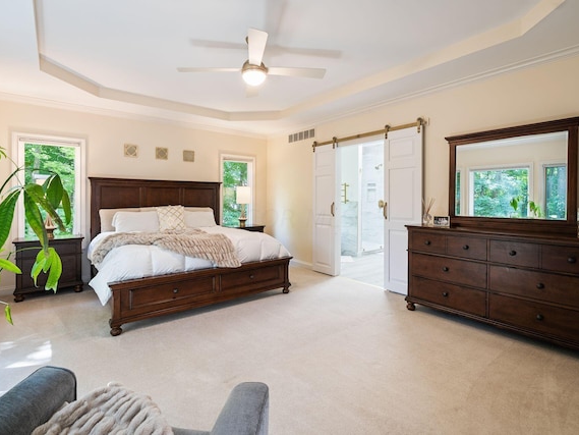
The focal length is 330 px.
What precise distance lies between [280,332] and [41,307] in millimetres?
2833

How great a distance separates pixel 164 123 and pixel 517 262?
5204 mm

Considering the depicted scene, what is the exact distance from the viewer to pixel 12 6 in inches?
93.0

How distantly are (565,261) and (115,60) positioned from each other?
4.61 m

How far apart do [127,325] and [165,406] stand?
5.02ft

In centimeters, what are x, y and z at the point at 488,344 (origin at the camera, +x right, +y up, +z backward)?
(171, -109, -282)

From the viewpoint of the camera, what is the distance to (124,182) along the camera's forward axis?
495 cm

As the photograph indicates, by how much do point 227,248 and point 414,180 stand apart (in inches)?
97.5

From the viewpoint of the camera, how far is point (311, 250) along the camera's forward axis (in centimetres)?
582

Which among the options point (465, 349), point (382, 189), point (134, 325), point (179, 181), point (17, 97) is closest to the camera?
point (465, 349)

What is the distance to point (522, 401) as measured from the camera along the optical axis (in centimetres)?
203

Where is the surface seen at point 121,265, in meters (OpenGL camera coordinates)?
(-1.59, -0.45, -3.11)

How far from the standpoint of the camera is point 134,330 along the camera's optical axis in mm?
3116

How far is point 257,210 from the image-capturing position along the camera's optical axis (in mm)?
6673

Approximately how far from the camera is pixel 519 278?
2.85 meters

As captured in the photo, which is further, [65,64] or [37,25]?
[65,64]

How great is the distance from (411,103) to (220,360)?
371 cm

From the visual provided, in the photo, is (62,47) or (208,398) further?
(62,47)

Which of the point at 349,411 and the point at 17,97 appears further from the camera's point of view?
the point at 17,97

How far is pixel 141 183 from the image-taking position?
5105 millimetres

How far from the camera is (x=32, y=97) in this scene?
4290mm

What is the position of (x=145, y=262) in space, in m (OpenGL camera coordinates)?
(-1.42, -0.44, -3.22)

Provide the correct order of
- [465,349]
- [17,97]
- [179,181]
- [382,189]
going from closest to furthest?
[465,349]
[17,97]
[179,181]
[382,189]
